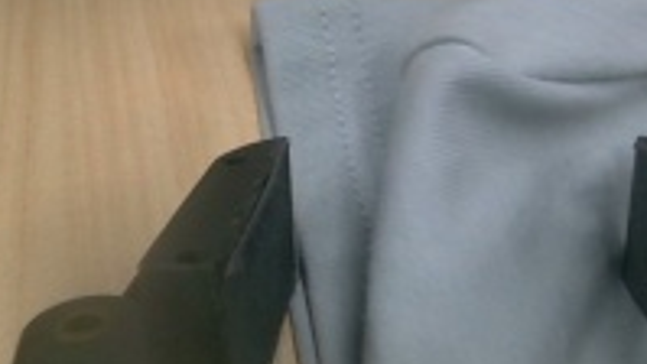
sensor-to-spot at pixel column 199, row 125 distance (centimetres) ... 12.9
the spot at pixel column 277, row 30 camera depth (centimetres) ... 12.9
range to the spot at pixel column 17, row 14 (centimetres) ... 14.7
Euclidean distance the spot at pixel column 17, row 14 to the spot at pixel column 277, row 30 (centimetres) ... 5.6
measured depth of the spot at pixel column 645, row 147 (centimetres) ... 8.2
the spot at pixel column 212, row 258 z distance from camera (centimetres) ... 7.1
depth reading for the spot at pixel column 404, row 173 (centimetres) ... 8.3
